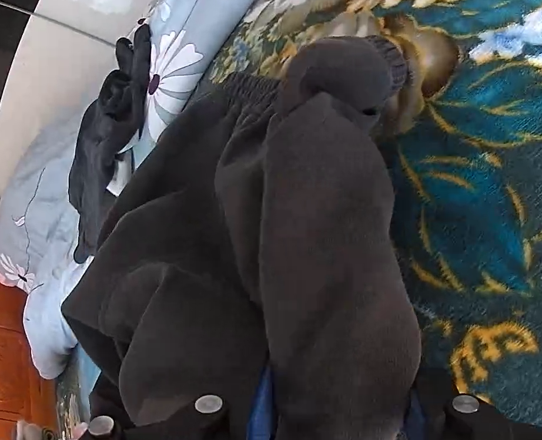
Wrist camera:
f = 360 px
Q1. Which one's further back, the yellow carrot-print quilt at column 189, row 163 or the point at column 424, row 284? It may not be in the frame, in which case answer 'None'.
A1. None

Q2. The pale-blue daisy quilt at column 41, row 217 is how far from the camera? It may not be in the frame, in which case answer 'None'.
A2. In this image, the depth of the pale-blue daisy quilt at column 41, row 217 is roughly 96.2 cm.

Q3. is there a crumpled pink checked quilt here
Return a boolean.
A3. false

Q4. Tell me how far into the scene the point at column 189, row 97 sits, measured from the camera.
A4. From the viewpoint of this photo, the point at column 189, row 97 is 48.1 cm away.

